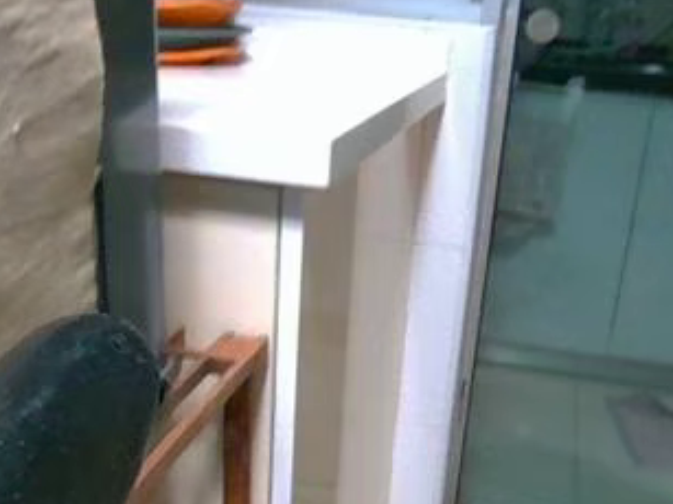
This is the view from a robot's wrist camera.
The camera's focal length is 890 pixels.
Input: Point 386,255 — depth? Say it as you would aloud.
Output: Nine hundred forty millimetres.
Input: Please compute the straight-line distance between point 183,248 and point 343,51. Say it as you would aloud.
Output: Four hundred sixty-four millimetres.
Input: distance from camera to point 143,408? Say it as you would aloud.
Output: Ninety-five millimetres.
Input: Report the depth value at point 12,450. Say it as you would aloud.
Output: Sixty-eight millimetres.
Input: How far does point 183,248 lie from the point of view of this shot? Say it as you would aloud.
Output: Six hundred seventy-eight millimetres.
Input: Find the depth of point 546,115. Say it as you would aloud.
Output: One thousand one hundred forty-one millimetres.
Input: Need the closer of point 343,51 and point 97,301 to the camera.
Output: Point 97,301.
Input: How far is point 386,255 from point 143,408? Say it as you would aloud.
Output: Eight hundred forty-eight millimetres.
